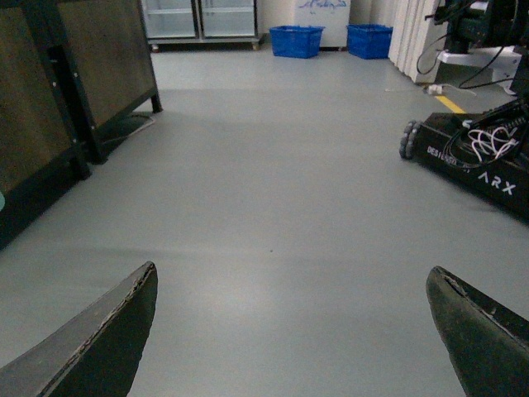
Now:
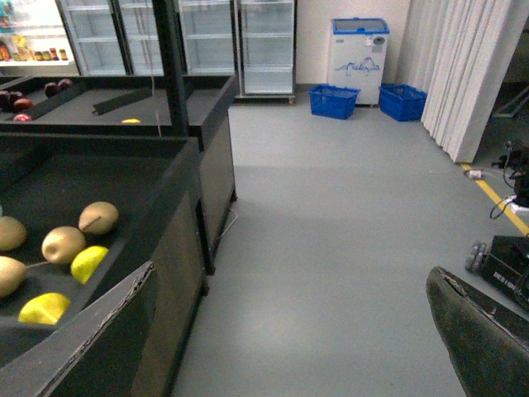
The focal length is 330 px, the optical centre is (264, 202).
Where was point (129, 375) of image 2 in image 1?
on the gripper
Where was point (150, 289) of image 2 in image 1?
on the gripper
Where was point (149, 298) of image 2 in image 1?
on the gripper
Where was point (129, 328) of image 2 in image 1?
on the gripper
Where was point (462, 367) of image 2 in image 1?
on the gripper
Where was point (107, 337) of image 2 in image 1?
on the gripper
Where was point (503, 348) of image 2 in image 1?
on the gripper
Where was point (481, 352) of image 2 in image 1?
on the gripper
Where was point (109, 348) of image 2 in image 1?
on the gripper
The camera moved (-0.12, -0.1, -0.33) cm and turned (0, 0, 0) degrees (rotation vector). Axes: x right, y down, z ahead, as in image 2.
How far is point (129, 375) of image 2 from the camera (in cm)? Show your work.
Same point in image 1: it moves with the camera, so can't triangulate
Estimated depth ≈ 8.4 cm
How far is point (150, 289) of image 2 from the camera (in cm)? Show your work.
Same point in image 1: it moves with the camera, so can't triangulate
Estimated depth ≈ 9.3 cm
